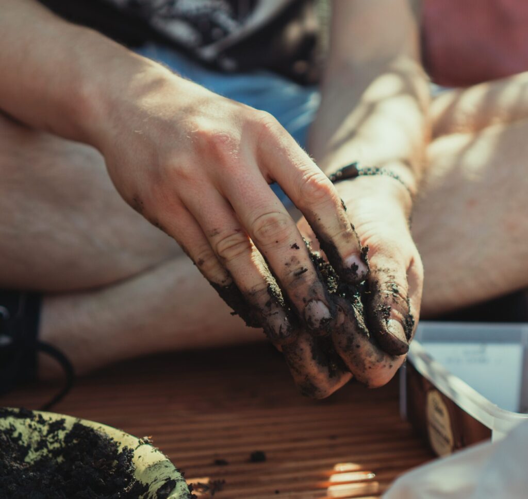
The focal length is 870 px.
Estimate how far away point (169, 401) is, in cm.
75.7
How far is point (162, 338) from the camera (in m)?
0.802
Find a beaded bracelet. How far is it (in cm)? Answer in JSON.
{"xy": [364, 172], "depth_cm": 66.7}
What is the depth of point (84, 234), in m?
0.774
